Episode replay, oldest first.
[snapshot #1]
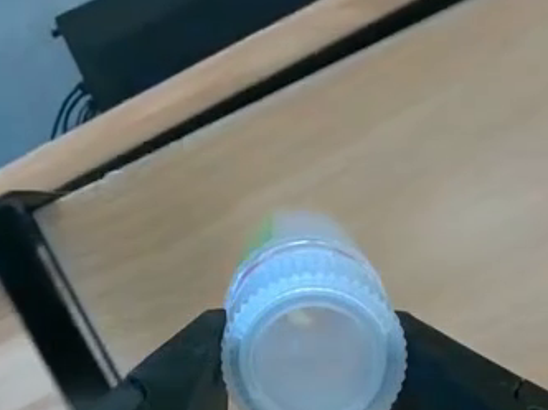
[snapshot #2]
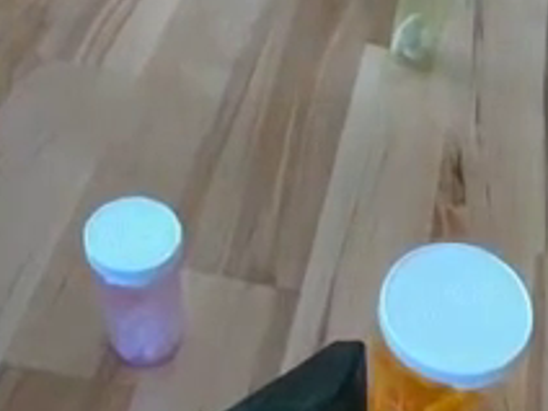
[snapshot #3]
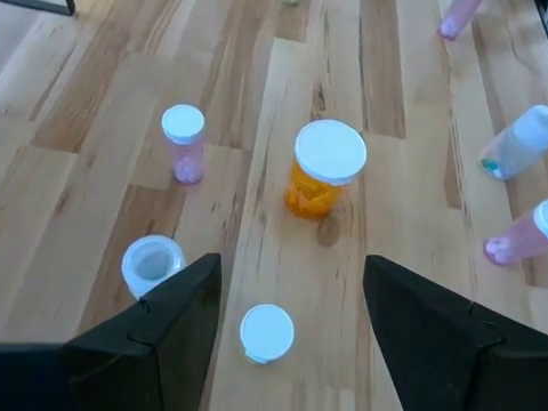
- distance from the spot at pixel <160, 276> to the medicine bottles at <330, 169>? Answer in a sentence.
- My estimate is 115 millimetres.
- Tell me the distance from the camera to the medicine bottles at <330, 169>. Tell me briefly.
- About 224 millimetres from the camera.
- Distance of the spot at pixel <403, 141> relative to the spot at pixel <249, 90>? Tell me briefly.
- About 144 millimetres, straight-line.
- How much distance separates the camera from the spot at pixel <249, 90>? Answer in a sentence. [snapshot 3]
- It's roughly 331 millimetres from the lens.
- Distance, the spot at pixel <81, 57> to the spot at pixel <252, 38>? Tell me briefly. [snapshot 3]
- Around 157 millimetres, point to point.
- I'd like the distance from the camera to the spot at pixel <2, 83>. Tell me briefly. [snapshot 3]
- 298 millimetres from the camera.
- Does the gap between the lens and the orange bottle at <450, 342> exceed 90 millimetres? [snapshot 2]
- Yes.
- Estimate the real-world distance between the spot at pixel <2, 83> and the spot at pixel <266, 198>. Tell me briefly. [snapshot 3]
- Estimated: 238 millimetres.
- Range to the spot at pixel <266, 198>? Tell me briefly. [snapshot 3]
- Approximately 283 millimetres.
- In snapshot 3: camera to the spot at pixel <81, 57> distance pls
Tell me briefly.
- Somewhere near 323 millimetres.
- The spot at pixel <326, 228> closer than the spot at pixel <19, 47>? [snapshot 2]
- Yes.
